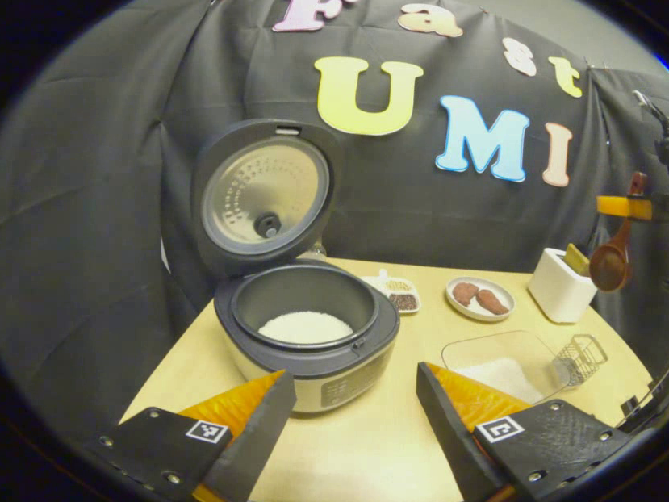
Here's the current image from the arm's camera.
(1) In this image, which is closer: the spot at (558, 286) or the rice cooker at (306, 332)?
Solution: The rice cooker
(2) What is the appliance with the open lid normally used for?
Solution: Cooking rice
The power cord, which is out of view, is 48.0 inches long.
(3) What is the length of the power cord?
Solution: The power cord is 48.0 inches long.
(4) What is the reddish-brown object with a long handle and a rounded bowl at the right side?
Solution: It is a ladle or large spoon.
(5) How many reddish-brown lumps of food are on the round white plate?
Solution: Two
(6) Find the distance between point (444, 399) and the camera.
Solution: Around 93 mm
